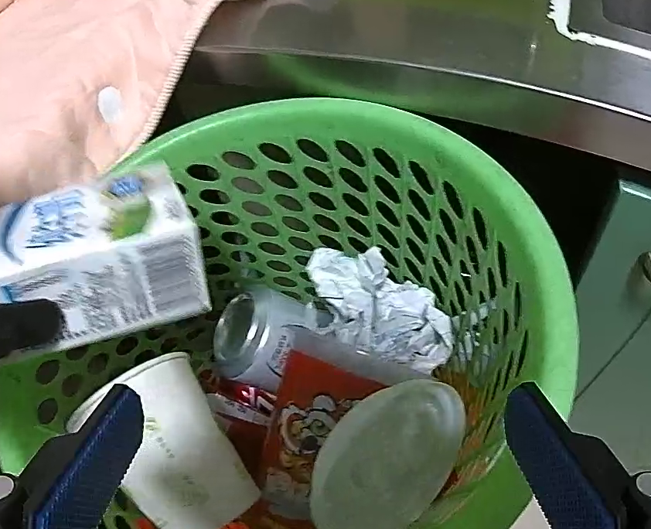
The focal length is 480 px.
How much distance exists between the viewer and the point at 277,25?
0.28m

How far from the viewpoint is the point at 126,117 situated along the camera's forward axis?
0.29 m

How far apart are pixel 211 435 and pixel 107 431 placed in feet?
0.42

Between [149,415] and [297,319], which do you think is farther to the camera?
[297,319]

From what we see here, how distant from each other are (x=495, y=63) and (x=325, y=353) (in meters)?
0.17

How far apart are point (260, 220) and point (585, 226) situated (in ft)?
0.72

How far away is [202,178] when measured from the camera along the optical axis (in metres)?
0.29

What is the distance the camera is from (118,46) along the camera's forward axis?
11.45 inches

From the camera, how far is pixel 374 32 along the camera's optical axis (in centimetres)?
25.3

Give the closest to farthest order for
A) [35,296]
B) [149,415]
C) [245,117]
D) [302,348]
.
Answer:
[35,296], [149,415], [302,348], [245,117]

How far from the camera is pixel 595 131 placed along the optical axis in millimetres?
202

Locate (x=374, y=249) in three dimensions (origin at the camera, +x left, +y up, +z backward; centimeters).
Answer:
(-3.1, 0.9, -29.8)

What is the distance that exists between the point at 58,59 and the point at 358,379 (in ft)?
1.04

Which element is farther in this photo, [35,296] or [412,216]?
[412,216]

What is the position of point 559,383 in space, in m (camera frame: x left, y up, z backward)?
(-0.083, -0.042, -0.150)

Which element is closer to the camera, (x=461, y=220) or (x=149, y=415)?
(x=149, y=415)

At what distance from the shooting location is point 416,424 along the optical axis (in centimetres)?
20.1

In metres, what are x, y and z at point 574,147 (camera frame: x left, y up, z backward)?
(-0.128, 0.060, -0.216)

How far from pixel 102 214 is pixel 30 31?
0.38m

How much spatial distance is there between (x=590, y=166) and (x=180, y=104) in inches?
10.95

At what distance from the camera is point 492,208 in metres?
0.21

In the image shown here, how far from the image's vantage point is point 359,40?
0.25 metres

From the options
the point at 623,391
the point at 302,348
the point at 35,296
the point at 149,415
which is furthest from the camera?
the point at 623,391
